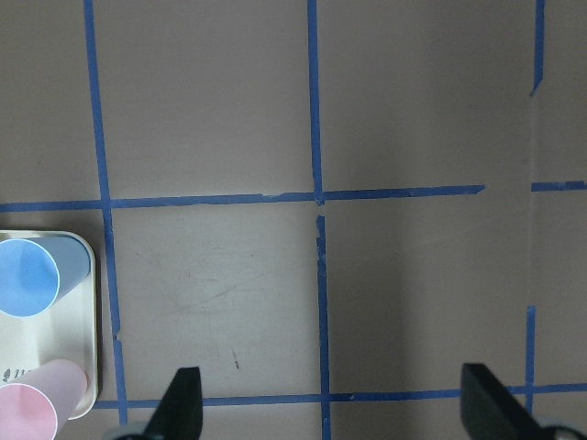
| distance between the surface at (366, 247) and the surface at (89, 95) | 0.35 m |
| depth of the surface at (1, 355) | 0.50 m |
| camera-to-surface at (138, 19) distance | 0.45 m |
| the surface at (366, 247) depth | 0.48 m |
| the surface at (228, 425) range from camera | 0.51 m |
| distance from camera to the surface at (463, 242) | 0.48 m |
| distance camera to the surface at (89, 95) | 0.46 m |
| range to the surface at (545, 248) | 0.48 m |
